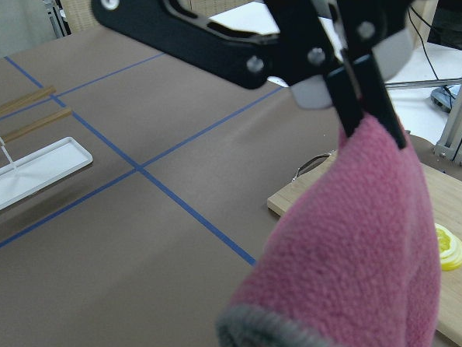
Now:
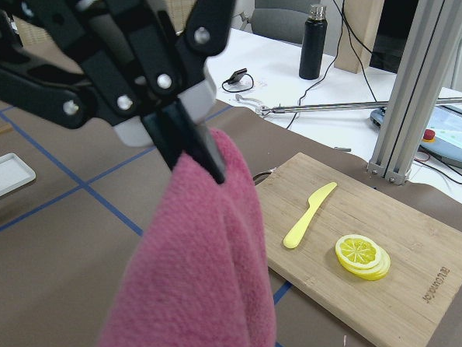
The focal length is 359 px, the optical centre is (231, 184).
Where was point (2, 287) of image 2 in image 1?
[67, 266]
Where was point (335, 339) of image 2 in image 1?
hidden
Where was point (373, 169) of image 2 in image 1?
[441, 152]
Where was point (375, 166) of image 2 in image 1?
[443, 148]
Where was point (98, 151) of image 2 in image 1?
[150, 134]
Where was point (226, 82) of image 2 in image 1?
hidden
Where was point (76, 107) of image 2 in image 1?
moved
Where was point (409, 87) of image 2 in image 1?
out of view
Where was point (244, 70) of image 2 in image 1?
hidden
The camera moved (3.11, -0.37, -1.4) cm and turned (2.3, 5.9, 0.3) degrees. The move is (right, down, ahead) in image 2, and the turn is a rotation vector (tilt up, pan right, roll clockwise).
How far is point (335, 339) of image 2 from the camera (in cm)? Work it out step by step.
In image 1: hidden, so can't triangulate
Depth by eye ≈ 42.8 cm
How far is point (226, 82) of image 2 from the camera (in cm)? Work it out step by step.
In image 1: hidden, so can't triangulate
Depth by eye ≈ 121.2 cm
